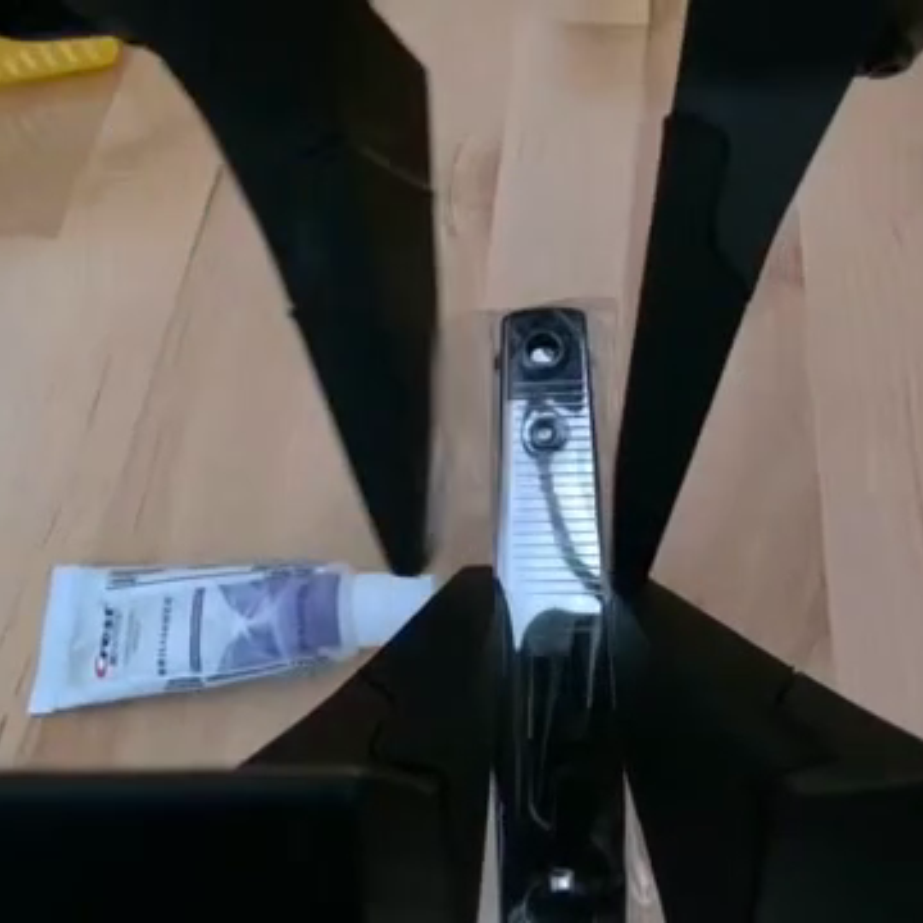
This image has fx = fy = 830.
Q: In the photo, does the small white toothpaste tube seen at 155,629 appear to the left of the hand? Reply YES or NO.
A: YES.
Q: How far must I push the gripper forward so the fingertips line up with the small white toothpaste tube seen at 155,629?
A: 7.0 centimeters.
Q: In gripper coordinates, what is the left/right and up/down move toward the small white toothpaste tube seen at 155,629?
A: 8.5 centimeters left and 4.5 centimeters down.
